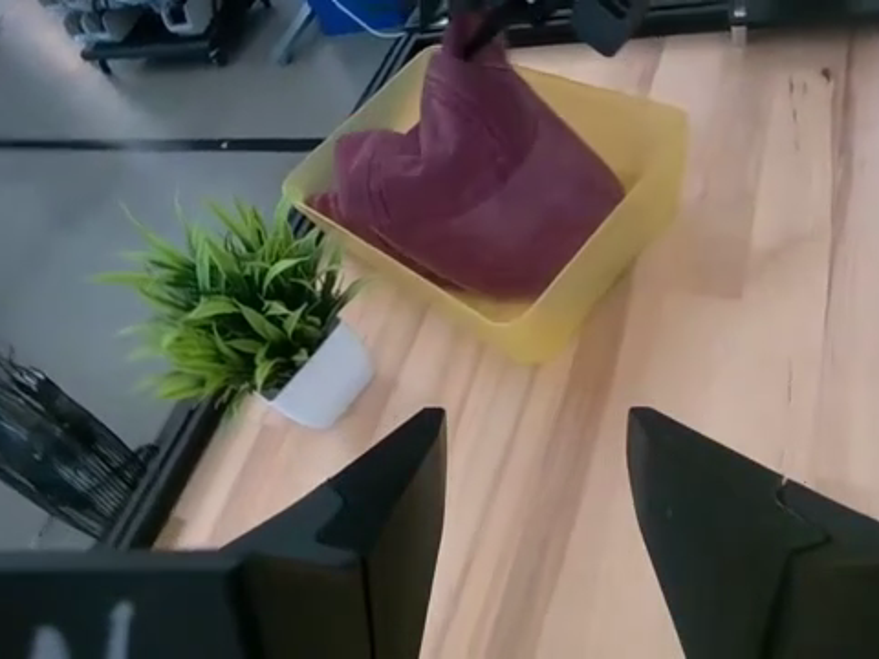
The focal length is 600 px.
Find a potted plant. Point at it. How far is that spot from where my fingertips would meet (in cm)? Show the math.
Where the fingertips would meet: pixel (541, 439), depth ≈ 11.0 cm
Potted plant: pixel (271, 321), depth ≈ 32.0 cm
Ahead = object depth − fingertip depth = 32.0 − 11.0 = 21.0 cm
Right of the fingertips ≈ -12.6 cm
Down from the fingertips ≈ -2.7 cm
Distance = √(ahead² + right² + down²) = √(21.0² + (-12.6)² + (-2.7)²) = 24.6 cm
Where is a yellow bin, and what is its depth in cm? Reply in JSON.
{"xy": [601, 275], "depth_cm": 37.9}
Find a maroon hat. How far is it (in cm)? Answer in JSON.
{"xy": [473, 174], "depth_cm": 36.5}
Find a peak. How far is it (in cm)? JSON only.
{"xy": [467, 74], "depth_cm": 36.9}
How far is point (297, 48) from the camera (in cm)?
265.1
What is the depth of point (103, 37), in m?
2.98
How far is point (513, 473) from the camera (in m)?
0.35
